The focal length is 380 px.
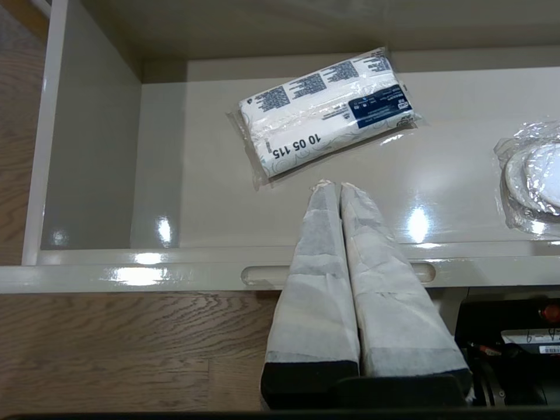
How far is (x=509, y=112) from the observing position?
0.45 m

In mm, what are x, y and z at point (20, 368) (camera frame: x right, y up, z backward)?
(-563, -344, -854)

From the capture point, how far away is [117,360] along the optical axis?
0.83 metres

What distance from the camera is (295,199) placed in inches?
18.01

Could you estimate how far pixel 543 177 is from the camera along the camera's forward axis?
0.41m

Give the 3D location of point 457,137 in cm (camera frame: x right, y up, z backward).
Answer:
(21.7, 8.9, -45.5)

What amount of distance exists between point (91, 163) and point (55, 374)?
664 millimetres

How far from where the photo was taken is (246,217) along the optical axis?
459 millimetres

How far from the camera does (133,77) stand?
0.48m

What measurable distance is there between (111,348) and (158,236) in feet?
1.67

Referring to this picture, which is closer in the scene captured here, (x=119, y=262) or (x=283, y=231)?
(x=119, y=262)

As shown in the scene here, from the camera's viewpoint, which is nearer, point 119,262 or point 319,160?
point 119,262

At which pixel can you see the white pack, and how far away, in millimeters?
[326, 111], 436 millimeters

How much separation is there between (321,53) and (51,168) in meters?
0.34

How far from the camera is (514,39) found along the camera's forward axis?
0.46 m

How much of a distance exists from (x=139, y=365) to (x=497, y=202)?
763 millimetres

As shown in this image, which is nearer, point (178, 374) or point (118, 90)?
point (118, 90)

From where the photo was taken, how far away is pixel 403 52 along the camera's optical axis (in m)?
0.48
